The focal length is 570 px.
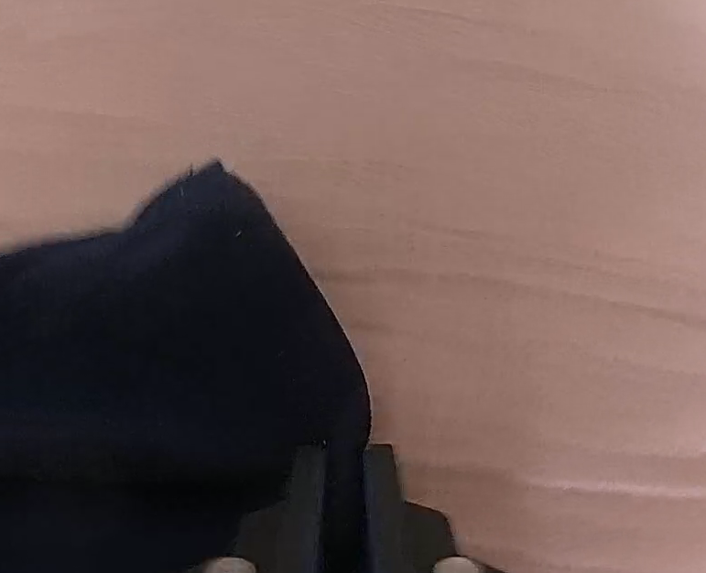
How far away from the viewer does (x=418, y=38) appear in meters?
0.19

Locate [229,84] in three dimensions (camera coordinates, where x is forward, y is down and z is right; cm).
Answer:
(18.6, -7.1, -4.3)

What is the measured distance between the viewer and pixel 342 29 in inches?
7.48

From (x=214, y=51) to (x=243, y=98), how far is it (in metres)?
0.03

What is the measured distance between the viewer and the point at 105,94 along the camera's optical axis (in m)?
0.19

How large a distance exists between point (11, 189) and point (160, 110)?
65mm

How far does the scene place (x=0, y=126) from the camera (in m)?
0.19

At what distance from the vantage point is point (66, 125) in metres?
0.19

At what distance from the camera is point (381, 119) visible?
0.18m

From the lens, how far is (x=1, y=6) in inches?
8.85

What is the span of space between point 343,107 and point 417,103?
0.078 ft

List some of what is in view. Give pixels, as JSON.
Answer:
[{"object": "navy garment", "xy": [27, 392]}, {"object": "sheet", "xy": [533, 91]}]

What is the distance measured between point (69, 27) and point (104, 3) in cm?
1.9

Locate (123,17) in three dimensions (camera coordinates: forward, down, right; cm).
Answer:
(20.5, -11.4, -9.6)

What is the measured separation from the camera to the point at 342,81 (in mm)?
182
